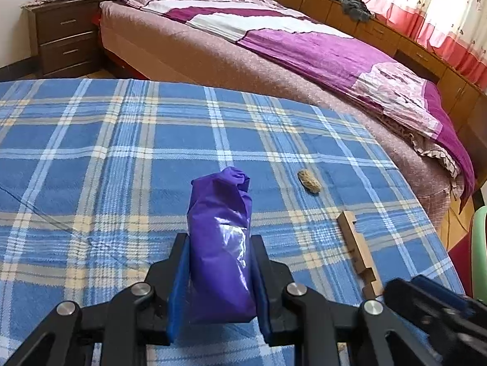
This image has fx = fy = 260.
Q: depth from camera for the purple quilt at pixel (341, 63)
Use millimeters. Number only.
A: 676
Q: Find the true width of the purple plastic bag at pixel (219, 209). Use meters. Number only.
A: 0.026
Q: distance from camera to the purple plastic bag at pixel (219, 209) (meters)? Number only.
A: 0.119
